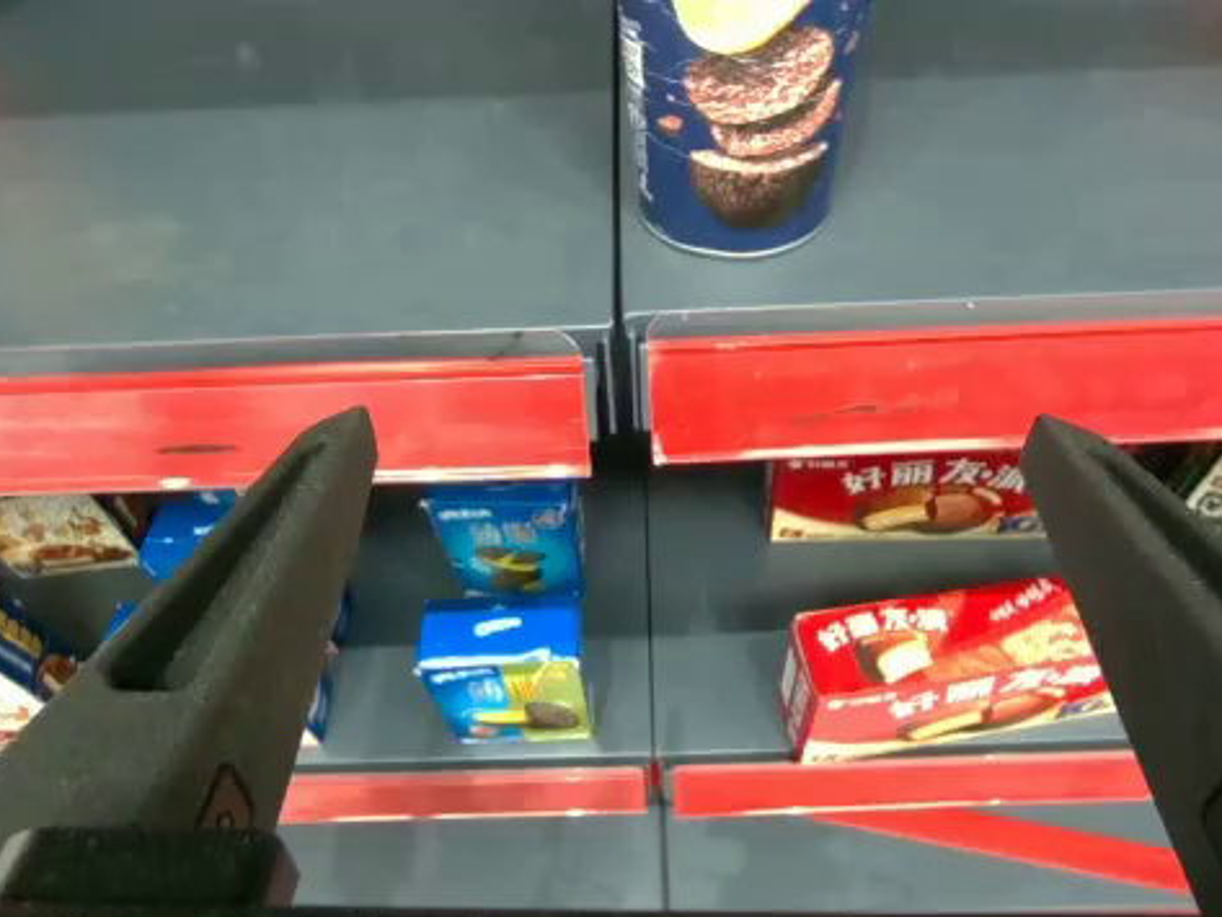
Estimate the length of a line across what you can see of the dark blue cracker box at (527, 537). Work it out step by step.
Physical span: about 9.6 cm
Endpoints: (444, 541), (583, 536)
Apparent span = sqrt((583 - 444)^2 + (541 - 536)^2) = 139 px
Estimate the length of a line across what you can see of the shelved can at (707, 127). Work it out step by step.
Physical span: about 6.6 cm
Endpoints: (634, 127), (840, 127)
Apparent span = 840 - 634 = 206 px
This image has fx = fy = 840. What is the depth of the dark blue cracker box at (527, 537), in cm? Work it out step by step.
Depth = focal length * physical span / apparent span = 840 * 9.6 / 139 = 58.0 cm
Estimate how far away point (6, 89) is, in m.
0.378
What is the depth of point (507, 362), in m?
0.268
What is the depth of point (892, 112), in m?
0.337
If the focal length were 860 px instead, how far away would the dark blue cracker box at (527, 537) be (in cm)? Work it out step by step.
Depth = focal length * physical span / apparent span = 860 * 9.6 / 139 = 59.4 cm
